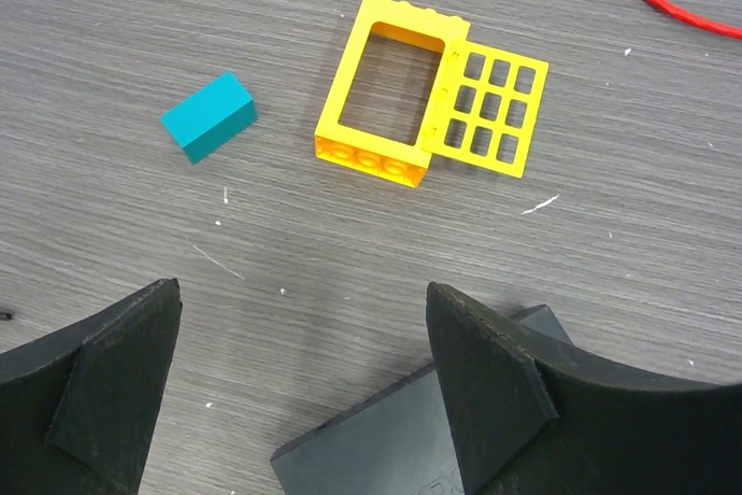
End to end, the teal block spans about 4.9 cm.
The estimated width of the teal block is 3.2 cm.
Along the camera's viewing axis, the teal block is 26.4 cm out.
